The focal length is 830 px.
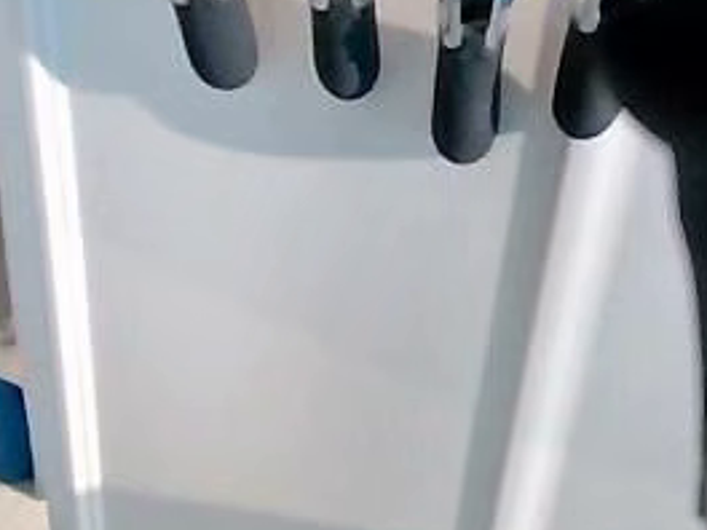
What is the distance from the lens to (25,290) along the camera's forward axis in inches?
9.71

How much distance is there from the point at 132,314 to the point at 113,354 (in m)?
0.017

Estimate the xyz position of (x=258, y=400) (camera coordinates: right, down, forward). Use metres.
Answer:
(-0.026, 0.038, 0.231)

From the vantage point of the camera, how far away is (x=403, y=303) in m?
0.201

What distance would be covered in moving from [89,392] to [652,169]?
174mm

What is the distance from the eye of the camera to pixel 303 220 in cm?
20.4

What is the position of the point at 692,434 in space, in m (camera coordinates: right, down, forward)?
(0.075, 0.038, 0.178)

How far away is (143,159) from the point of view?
0.218 metres

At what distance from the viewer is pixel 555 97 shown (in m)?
0.166

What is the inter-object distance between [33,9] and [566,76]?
4.91 inches

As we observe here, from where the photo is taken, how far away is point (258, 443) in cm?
23.5

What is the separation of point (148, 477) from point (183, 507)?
14mm

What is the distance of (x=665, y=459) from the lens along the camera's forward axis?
0.183 m

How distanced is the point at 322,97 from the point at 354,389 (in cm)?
7.3

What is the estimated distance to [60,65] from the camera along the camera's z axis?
0.217m

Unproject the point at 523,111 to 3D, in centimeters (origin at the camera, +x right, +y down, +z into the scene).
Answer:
(3.5, -3.1, 17.3)

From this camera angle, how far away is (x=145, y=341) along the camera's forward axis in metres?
0.240

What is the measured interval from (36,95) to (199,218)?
0.158 ft
